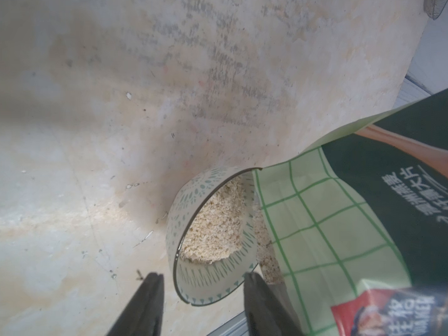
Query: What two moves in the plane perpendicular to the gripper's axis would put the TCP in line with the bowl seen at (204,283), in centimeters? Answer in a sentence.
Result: Move the gripper 0.6 centimeters to the right and 8.8 centimeters down.
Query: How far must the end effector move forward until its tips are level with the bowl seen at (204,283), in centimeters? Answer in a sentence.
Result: The remaining forward travel before the fingers are even with the bowl seen at (204,283) is 5.8 centimeters.
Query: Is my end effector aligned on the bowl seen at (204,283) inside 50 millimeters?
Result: no
